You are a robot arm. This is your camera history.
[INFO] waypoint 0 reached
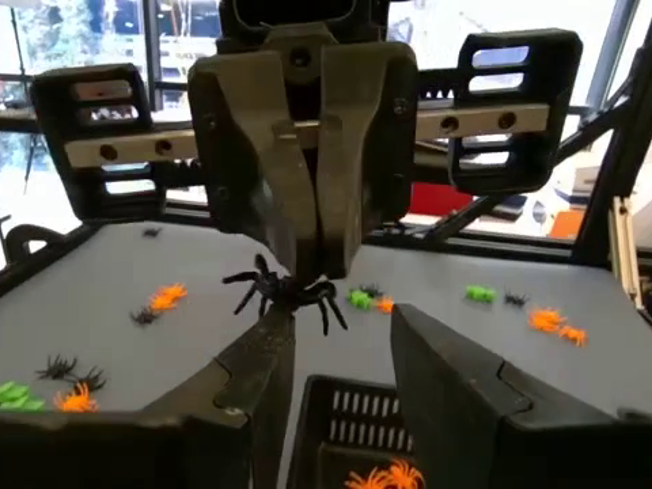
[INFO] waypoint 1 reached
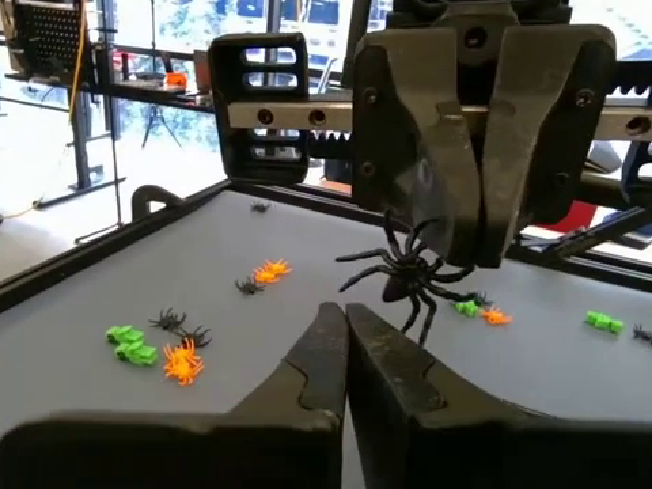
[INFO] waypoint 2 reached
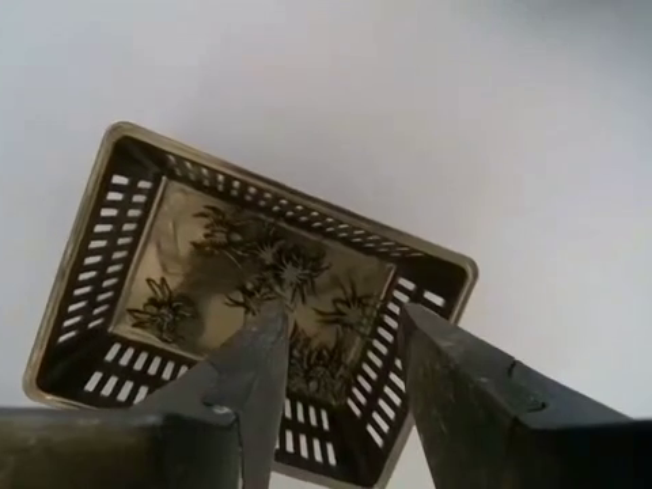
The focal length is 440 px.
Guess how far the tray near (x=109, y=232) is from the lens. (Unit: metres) 0.17 m
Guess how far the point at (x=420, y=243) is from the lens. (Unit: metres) 0.18 m
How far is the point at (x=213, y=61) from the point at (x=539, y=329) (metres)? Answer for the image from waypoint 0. 0.48 m
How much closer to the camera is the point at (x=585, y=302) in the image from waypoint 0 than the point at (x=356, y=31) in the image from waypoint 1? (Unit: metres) 0.49 m
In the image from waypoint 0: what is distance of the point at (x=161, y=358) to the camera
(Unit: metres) 0.39 m
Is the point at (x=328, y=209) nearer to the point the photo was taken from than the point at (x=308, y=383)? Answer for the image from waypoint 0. yes
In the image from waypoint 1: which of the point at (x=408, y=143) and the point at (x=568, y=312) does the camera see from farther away the point at (x=568, y=312)
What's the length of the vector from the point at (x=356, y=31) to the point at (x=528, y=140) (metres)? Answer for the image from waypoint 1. 1.07 m
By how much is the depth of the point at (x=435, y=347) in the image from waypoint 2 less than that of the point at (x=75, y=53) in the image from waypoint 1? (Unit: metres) 1.89 m
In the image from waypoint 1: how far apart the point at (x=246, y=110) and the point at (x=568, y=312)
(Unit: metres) 0.49 m
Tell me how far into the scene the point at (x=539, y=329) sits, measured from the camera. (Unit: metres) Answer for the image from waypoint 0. 0.50 m
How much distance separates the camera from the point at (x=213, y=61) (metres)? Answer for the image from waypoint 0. 0.13 m
